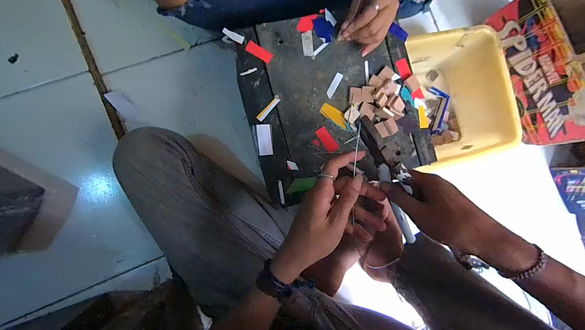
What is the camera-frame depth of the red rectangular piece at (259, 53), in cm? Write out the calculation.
Edge pixels: (246, 44), (270, 60)
Real span parallel to the image plane ≈ 4.5 cm
Span in pixels = sqrt((270 - 246)^2 + (60 - 44)^2) = 29 px
Focal length ≈ 260 px
Depth = focal length * real span / span in pixels = 260 * 4.5 / 29 = 40.3 cm
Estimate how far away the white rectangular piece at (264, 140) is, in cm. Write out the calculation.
Edge pixels: (263, 124), (265, 155)
Real span parallel to the image plane ≈ 4.7 cm
Span in pixels = sqrt((265 - 263)^2 + (155 - 124)^2) = 31 px
Depth = focal length * real span / span in pixels = 260 * 4.7 / 31 = 39.4 cm
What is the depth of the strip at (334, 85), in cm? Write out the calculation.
Edge pixels: (340, 73), (327, 97)
Real span parallel to the image plane ≈ 4.3 cm
Span in pixels = sqrt((340 - 327)^2 + (97 - 73)^2) = 27 px
Depth = focal length * real span / span in pixels = 260 * 4.3 / 27 = 41.4 cm
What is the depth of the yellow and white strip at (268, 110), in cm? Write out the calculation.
Edge pixels: (279, 98), (257, 120)
Real span parallel to the image plane ≈ 4.7 cm
Span in pixels = sqrt((279 - 257)^2 + (120 - 98)^2) = 31 px
Depth = focal length * real span / span in pixels = 260 * 4.7 / 31 = 39.4 cm
